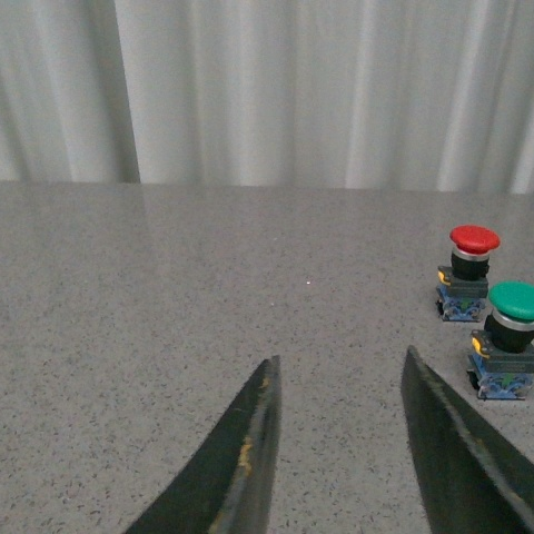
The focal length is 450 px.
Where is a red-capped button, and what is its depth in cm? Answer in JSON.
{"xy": [475, 239], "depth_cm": 34.9}
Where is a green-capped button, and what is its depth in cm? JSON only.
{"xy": [520, 300], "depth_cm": 27.0}
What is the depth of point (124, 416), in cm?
28.3
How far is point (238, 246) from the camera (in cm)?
50.5
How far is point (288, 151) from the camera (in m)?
0.675
